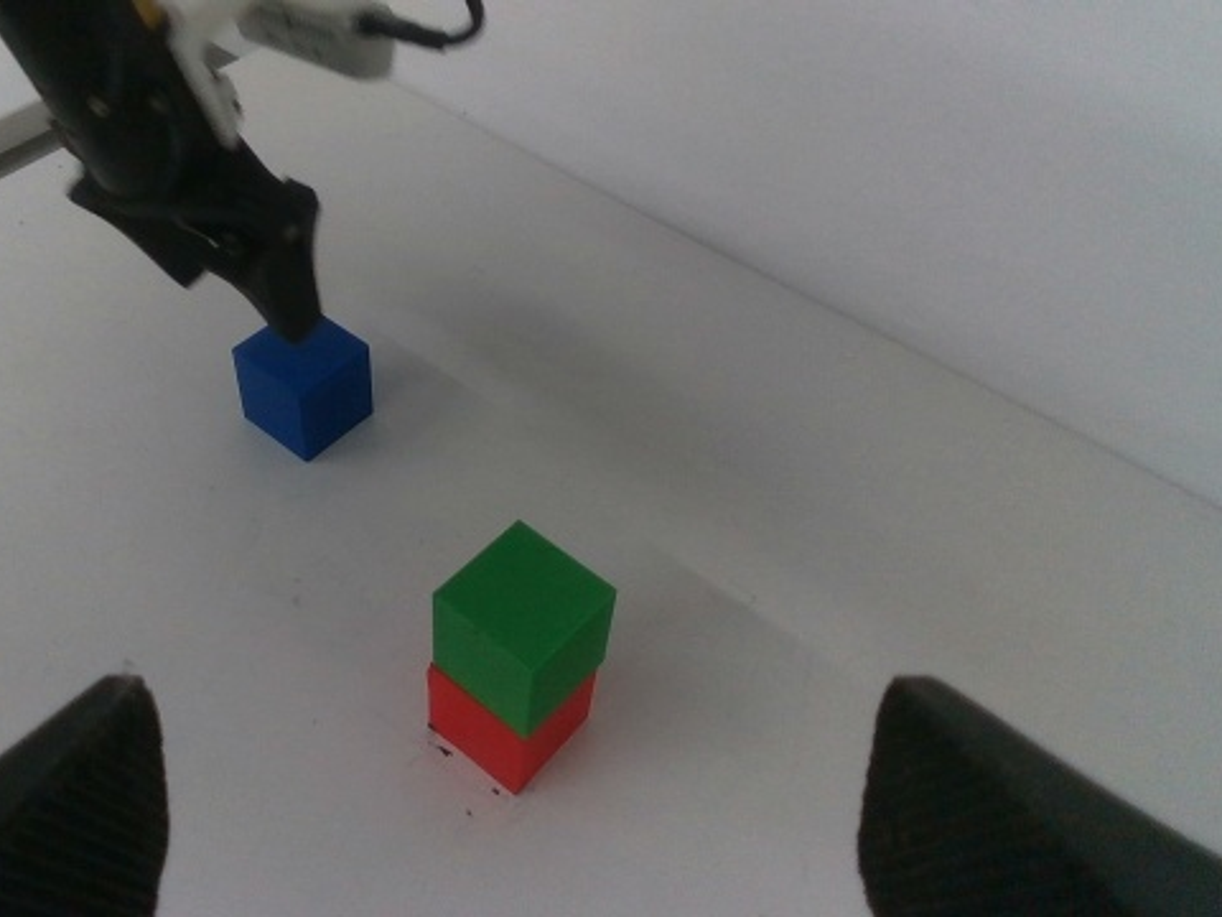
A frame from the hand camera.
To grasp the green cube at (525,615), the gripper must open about 6.7 cm.
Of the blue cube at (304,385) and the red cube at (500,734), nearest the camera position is the red cube.
